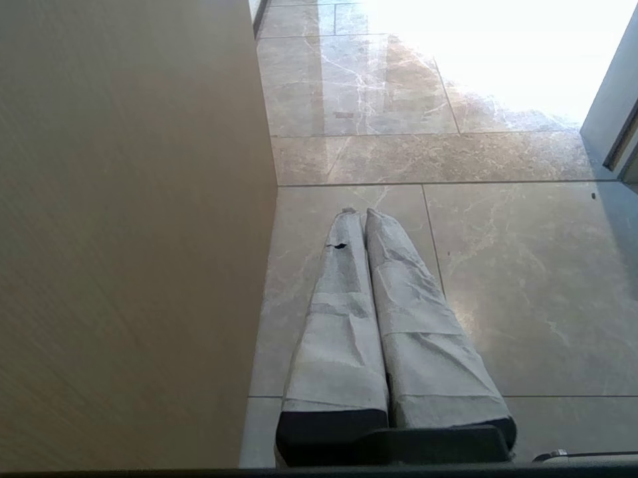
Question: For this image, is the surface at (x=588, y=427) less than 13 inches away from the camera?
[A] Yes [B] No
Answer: [B]

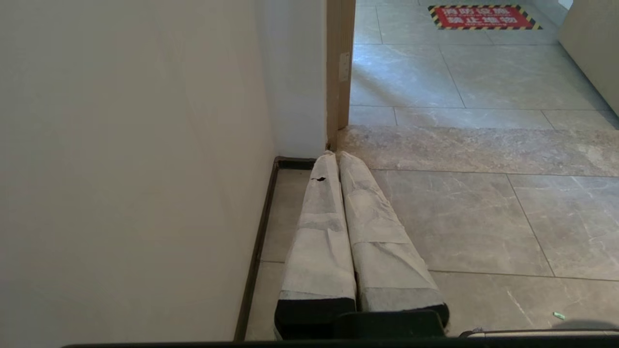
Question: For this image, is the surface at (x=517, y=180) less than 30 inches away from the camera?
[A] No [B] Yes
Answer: [A]

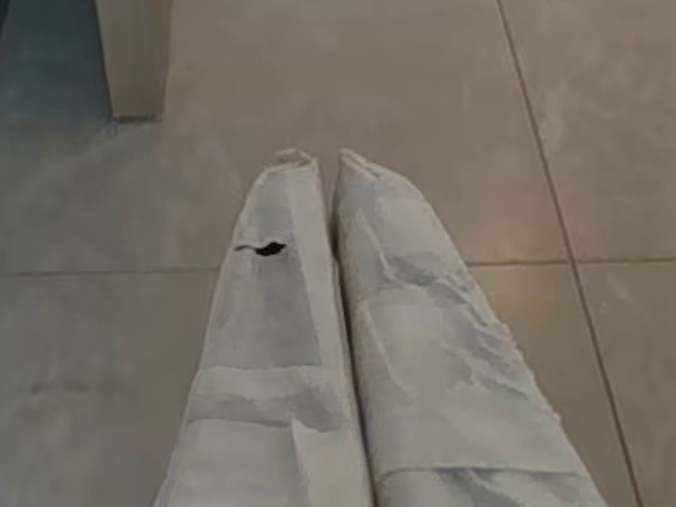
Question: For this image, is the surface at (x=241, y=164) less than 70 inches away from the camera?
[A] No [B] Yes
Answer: [B]

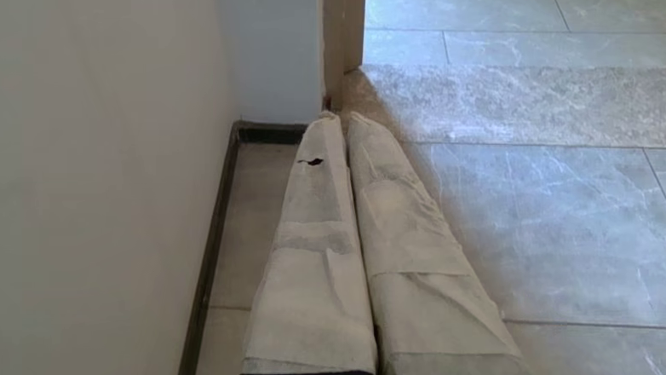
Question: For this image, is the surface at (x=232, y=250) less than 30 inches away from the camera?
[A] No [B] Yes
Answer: [A]

